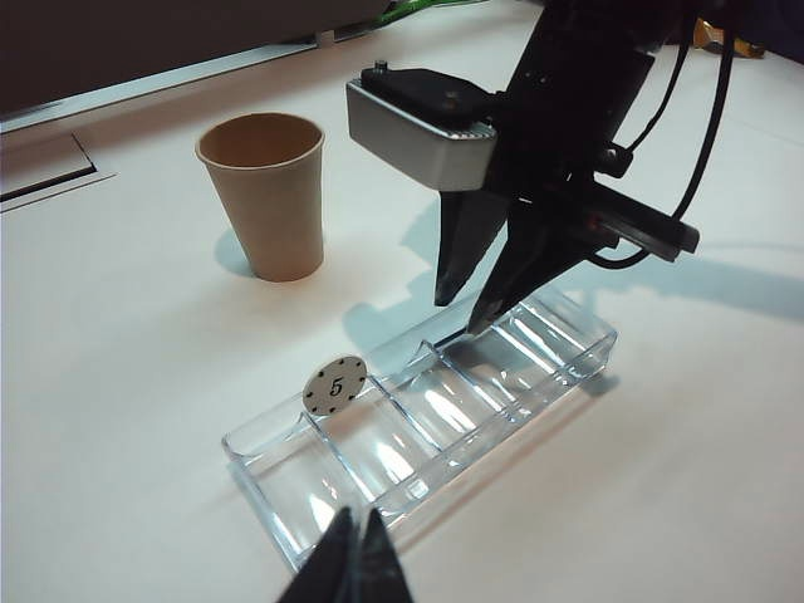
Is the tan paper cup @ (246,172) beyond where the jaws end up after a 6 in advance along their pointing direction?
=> yes
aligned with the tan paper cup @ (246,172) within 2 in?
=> no
